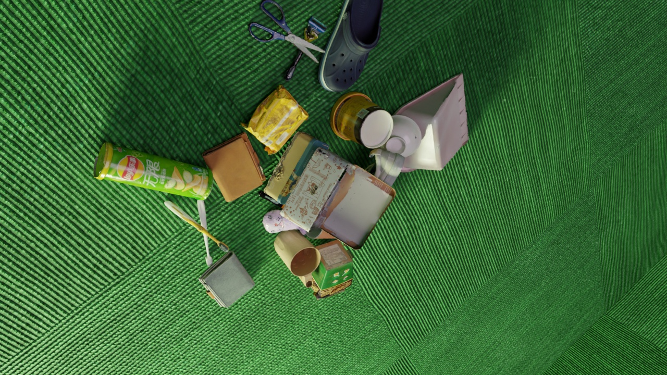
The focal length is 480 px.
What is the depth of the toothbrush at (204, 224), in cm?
109.1
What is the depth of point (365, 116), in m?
1.065
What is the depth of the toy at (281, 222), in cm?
116.7
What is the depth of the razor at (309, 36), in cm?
101.8
